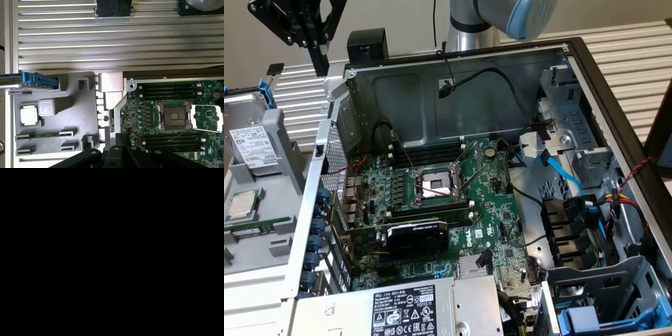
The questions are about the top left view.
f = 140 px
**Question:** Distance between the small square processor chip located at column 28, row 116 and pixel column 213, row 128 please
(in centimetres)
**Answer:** 47.7

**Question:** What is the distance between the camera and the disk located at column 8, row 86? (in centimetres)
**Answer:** 22.0

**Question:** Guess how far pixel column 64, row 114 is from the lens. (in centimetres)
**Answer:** 36.3

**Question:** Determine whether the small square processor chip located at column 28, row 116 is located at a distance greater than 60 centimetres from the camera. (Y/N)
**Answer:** N

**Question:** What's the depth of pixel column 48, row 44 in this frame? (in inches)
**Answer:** 14.9

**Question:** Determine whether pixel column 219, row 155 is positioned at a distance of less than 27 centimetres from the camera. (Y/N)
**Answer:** N

